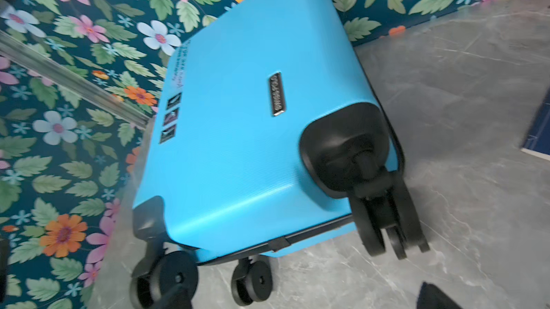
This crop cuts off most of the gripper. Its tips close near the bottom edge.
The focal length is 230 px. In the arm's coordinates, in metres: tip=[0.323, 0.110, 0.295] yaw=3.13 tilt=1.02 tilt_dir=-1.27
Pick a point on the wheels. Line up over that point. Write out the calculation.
Wheels: pixel (254, 283)
Spot straight below the gripper: (394, 291)
Gap right in the picture ≈ -0.195 m
Gap up in the picture ≈ 0.013 m
Picture right, in the arm's axes = (cos(yaw), sin(yaw)) = (cos(3.13), sin(3.13)) = (-1.000, 0.012)
Picture up, in the arm's axes = (-sin(yaw), cos(yaw)) = (-0.012, -1.000)
Move = gap right × picture right + gap up × picture up = -0.195 × (-1.000, 0.012) + 0.013 × (-0.012, -1.000) = (0.195, -0.015) m
New position = tip + move = (0.323, 0.110) + (0.195, -0.015) = (0.518, 0.095) m
Length of the move = √(0.195² + (-0.015)²) = 0.196 m
Lined up to begin with (within 0.02 m)? 0.196 ≥ 0.02, so no
